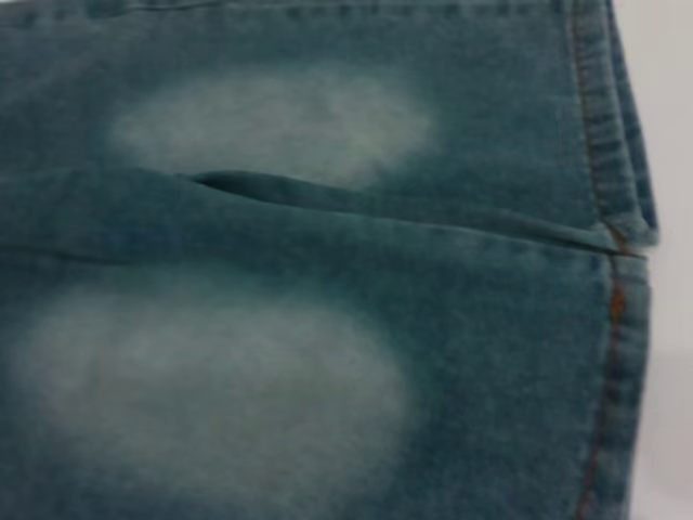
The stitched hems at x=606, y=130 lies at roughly 311 mm from the camera.
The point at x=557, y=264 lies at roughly 275 mm from the camera.
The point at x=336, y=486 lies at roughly 245 mm from the camera.
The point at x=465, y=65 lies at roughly 349 mm from the camera.
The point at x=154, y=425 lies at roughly 266 mm from the camera.
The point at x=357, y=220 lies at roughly 287 mm from the camera.
